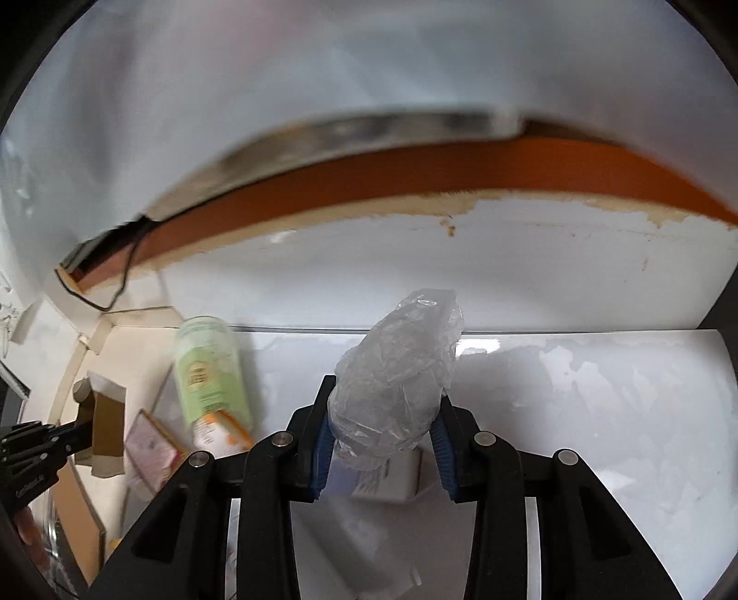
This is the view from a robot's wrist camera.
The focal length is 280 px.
The vector from the pink box at pixel (152, 450) to point (196, 305) has a length of 15 centimeters.
Between point (347, 390) and the pink box at pixel (152, 450), the greater distance from the camera belongs to the pink box at pixel (152, 450).
The photo places the green cup at pixel (207, 369) at a depth of 18 centimeters.
From the viewpoint of this photo, point (357, 270) is 18 centimeters away.
In the real scene, point (347, 390) and point (357, 270) are separated by 10 centimeters, point to point.
Point (477, 471) appears at a camera distance of 6 centimeters.
Depth-wise, of point (607, 320) and point (463, 555), the nearer is point (463, 555).
Along the camera's viewing axis, point (270, 423) is 20 centimeters out.
